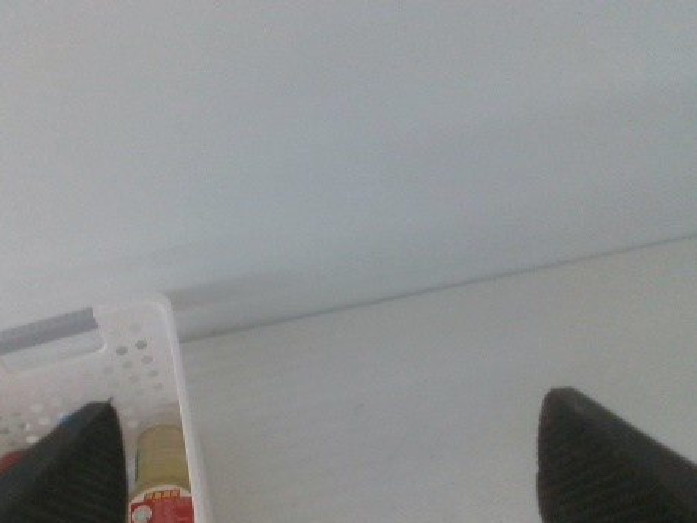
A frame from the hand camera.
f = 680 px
Along the gripper's pointing direction, how far is the fingertip plane from the yellow bottle at (159, 484)?
a. 18.3 cm b. 49.4 cm c. 30.1 cm d. 11.2 cm
Answer: c
Should the gripper go up or down in the onboard camera view so it's aimed squarely at the yellow bottle at (159, 484)?
a. down b. up
Answer: a
How far left or right of the fingertips is the yellow bottle at (159, 484)?
a. 11.0 cm right b. 11.0 cm left
Answer: b
